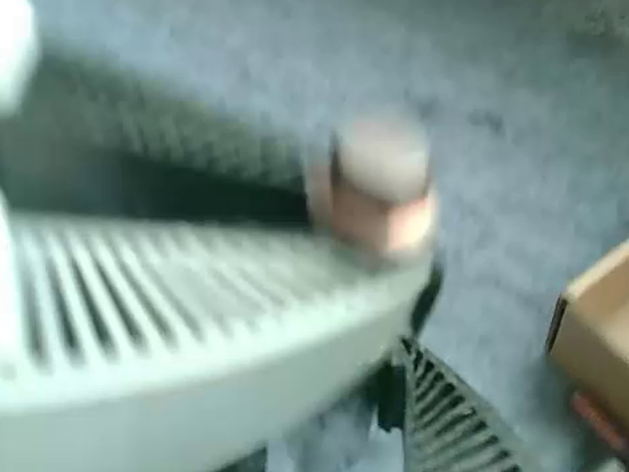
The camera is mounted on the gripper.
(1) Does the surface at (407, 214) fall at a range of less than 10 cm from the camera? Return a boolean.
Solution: True
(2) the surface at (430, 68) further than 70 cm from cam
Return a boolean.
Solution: False
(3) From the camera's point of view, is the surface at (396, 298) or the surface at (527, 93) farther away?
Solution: surface at (527, 93)
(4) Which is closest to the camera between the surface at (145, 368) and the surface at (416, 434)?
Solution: surface at (145, 368)
